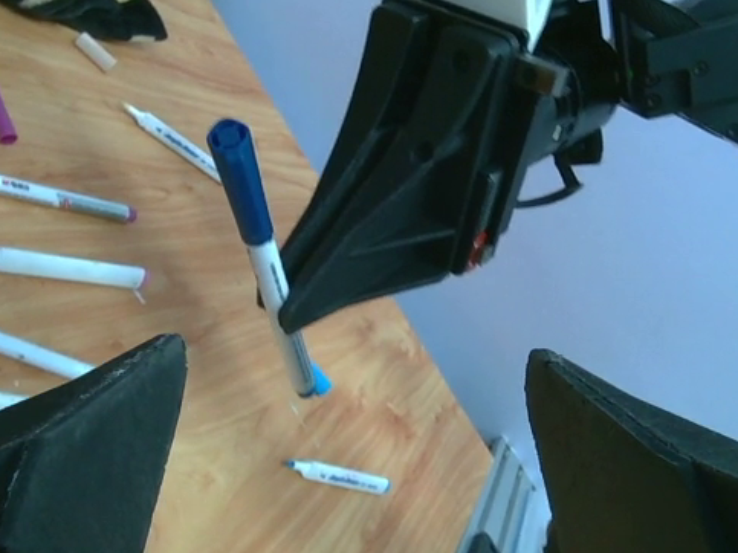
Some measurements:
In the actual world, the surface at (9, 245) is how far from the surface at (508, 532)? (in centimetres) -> 53.0 cm
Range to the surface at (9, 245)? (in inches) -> 12.0 in
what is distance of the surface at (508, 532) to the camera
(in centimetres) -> 61.1 cm
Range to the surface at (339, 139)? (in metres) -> 0.230 m
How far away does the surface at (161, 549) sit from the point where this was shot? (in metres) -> 0.280 m
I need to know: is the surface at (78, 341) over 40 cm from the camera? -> No
